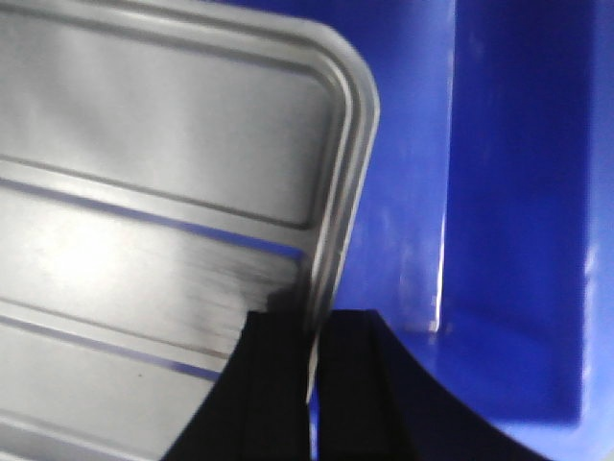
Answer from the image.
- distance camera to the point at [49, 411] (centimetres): 14
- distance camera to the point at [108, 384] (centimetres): 14
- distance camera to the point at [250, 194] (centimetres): 12
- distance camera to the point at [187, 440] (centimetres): 7
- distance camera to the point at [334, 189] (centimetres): 11
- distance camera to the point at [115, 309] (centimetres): 13
